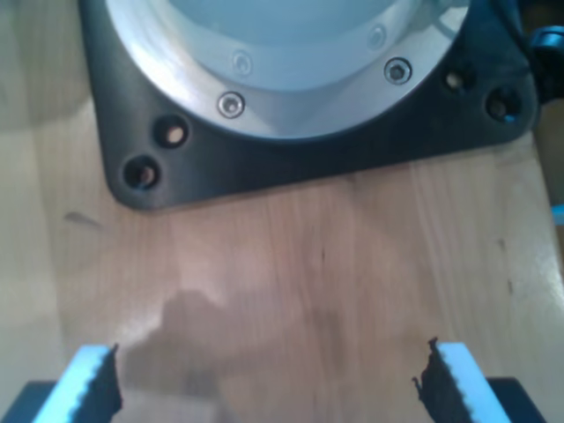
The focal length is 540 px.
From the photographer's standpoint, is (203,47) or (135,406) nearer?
(203,47)

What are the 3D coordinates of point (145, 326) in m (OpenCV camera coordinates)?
(-0.047, 0.038, 0.184)

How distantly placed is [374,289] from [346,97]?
0.068 meters

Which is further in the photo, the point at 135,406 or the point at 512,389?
the point at 135,406

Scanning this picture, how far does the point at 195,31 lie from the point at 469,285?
122mm

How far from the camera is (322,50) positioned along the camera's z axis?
11.4 centimetres

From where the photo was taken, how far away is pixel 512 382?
11.8cm

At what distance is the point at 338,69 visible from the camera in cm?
12.6

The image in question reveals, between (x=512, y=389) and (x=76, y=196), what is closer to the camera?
(x=512, y=389)

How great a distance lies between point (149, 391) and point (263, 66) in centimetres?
11.7

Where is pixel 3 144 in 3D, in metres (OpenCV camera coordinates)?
(-0.098, -0.025, 0.189)

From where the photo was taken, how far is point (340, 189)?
187 millimetres

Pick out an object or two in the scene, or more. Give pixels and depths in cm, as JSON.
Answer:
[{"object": "metal flange", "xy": [290, 115], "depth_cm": 16.3}]

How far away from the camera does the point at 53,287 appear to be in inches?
7.29

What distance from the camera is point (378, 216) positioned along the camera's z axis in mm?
186

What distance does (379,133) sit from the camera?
6.50 inches

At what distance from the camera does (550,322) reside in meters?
0.182

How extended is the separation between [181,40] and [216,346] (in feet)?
0.324
